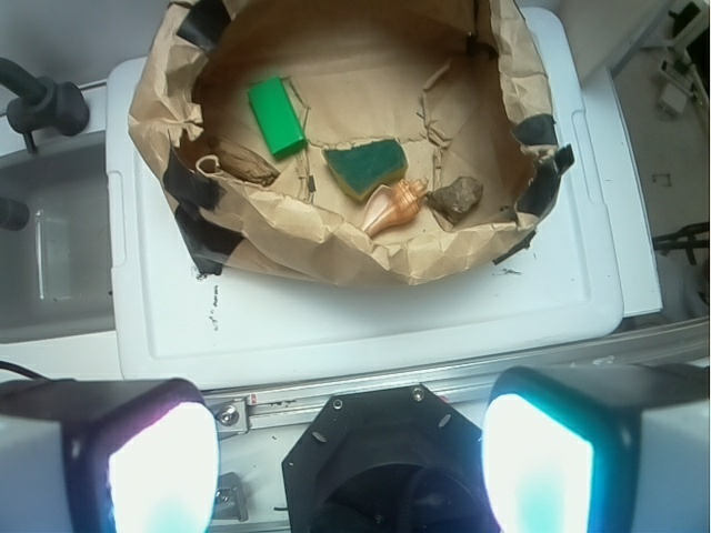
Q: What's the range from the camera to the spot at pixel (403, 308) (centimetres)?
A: 28.5 centimetres
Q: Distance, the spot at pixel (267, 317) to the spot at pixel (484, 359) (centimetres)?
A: 17.4 centimetres
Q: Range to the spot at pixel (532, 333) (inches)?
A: 11.1 inches
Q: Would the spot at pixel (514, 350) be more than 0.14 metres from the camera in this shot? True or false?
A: True
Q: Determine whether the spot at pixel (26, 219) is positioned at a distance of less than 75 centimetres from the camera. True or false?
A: True
